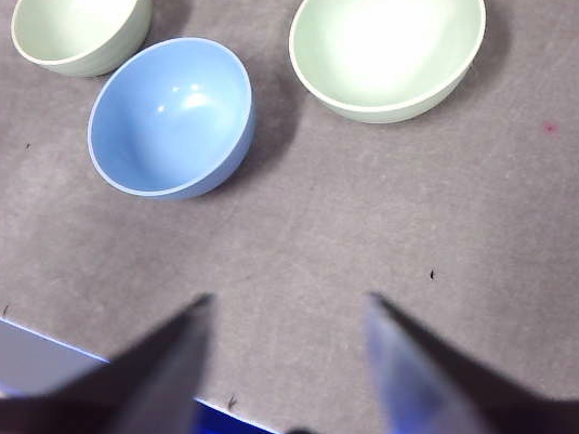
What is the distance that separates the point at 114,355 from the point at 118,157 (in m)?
0.156

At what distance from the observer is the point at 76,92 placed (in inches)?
19.17

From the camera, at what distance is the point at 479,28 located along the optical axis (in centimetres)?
31.8

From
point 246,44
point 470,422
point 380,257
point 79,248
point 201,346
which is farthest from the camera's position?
point 246,44

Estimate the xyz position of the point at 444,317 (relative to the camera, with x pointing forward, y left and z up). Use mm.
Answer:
(323, -102, -67)

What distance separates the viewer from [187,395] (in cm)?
10.7

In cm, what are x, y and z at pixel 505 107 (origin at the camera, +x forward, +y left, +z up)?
(35.9, -15.9, 8.1)

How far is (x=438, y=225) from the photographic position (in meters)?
0.343

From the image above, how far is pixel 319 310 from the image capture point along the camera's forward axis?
0.347m

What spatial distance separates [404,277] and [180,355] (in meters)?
0.260

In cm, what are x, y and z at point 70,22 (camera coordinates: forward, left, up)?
(49.4, 22.1, 19.7)

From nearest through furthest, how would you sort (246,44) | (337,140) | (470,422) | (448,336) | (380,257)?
(470,422), (448,336), (380,257), (337,140), (246,44)

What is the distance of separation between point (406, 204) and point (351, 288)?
7.4 centimetres

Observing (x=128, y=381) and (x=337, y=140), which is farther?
(x=337, y=140)

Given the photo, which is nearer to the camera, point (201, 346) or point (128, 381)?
point (128, 381)

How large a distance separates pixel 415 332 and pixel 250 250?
0.277 meters

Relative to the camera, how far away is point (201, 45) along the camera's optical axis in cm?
39.2

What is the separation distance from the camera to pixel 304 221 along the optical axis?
37.3 cm

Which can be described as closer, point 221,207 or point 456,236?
point 456,236

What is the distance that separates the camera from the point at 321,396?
328mm

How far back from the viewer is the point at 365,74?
394 mm

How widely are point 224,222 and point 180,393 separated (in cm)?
29.4

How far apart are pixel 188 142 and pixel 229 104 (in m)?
0.049
